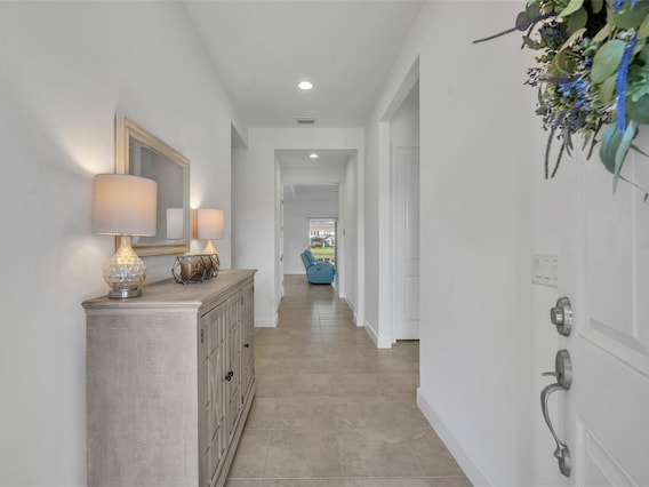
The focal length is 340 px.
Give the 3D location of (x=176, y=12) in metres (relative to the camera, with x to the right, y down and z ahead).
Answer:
(-1.00, -1.56, 2.26)

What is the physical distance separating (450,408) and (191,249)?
2.10 metres

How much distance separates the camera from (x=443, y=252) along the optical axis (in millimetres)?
2164

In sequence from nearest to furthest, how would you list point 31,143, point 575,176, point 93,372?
point 575,176, point 31,143, point 93,372

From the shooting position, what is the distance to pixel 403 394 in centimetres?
286

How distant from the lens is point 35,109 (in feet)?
3.53

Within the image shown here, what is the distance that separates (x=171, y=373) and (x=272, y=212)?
12.4 ft

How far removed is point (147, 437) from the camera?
1.32 meters

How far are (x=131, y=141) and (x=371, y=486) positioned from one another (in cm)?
217

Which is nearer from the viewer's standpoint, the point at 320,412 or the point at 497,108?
the point at 497,108

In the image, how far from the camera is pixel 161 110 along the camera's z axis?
81.3 inches

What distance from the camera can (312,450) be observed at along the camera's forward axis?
209 cm

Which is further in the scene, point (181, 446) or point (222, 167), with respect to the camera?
point (222, 167)

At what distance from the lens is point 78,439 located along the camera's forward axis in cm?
127

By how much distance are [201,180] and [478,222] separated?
2188mm

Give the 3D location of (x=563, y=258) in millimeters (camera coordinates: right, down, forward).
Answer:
(683, 44, 1010)

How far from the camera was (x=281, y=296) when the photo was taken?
7067mm

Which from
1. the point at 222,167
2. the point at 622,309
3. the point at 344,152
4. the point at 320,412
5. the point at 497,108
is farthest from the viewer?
the point at 344,152

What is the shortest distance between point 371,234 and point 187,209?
2.53 meters

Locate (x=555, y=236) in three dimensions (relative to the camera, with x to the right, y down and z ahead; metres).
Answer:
(0.75, -0.02, 1.15)

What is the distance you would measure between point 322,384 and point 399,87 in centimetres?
275

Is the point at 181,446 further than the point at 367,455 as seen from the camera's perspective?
No

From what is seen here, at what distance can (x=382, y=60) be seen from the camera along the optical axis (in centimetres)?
320
